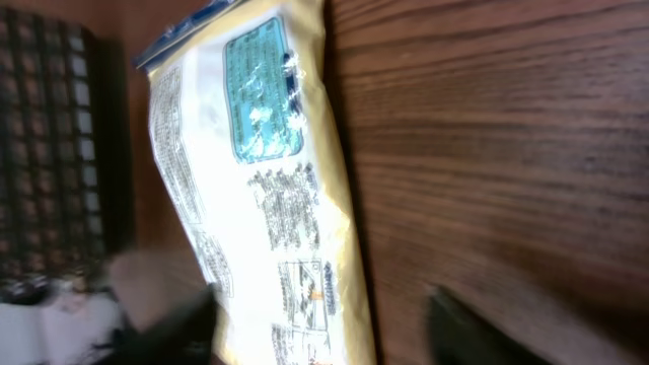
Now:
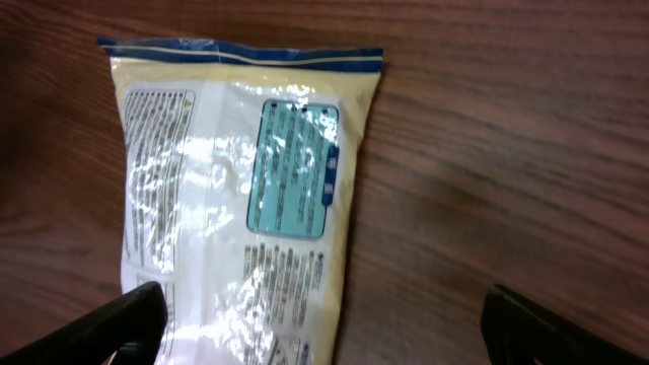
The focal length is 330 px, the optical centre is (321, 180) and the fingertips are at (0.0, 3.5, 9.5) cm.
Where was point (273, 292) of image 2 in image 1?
[282, 218]
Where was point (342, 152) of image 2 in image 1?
[295, 56]
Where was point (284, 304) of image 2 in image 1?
[296, 228]
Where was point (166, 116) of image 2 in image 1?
[167, 94]
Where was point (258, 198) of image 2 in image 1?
[238, 131]
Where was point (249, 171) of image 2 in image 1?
[224, 109]
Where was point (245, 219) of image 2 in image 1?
[235, 154]
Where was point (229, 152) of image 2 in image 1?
[208, 99]
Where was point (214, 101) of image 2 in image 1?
[192, 65]
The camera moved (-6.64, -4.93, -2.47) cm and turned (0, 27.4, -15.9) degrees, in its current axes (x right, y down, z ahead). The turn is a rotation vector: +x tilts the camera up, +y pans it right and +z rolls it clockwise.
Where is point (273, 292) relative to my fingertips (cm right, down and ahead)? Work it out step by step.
In image 1: (282, 218)
Lens distortion: small
With the camera's turn undone = (282, 218) rotated by (0, -27.4, 15.9) degrees = (88, 186)
Disparity in x = 88 - 273 = -185 px
Pixels from centre = 88 - 321 = -233 px
Depth = (focal length · move right - pixels from centre · move ahead) / disparity = (330 · (-6.64) - (-233) · (-2.47)) / (-185) = (-2191.2 - 575.51) / (-185) = -2766.71 / (-185) = 15.0 cm
Right of the camera = (x - centre x) · depth / focal length = (273 - 321) · 15.0 / 330 = -2.2 cm
Down from the camera = (y - centre y) · depth / focal length = (292 - 180) · 15.0 / 330 = 5.1 cm
Offset = (right, down, depth) - fingertips = (-2.2, 5.1, 15.0) - (0.0, 3.5, 9.5) = (-2.2, 1.6, 5.5) cm
If I closed now, would that point be between the fingertips? no
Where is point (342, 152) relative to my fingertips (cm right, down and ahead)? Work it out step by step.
In image 1: (295, 56)
Lens distortion: small
With the camera's turn undone = (295, 56) rotated by (0, -27.4, 15.9) degrees = (162, 12)
Disparity in x = 162 - 342 = -180 px
Pixels from centre = 162 - 321 = -159 px
Depth = (focal length · move right - pixels from centre · move ahead) / disparity = (330 · (-6.64) - (-159) · (-2.47)) / (-180) = (-2191.2 - 392.73) / (-180) = -2583.93 / (-180) = 14.4 cm
Right of the camera = (x - centre x) · depth / focal length = (342 - 321) · 14.4 / 330 = 0.9 cm
Down from the camera = (y - centre y) · depth / focal length = (152 - 180) · 14.4 / 330 = -1.2 cm
Offset = (right, down, depth) - fingertips = (0.9, -1.2, 14.4) - (0.0, 3.5, 9.5) = (0.9, -4.7, 4.9) cm
If I closed now, would that point be between the fingertips? no
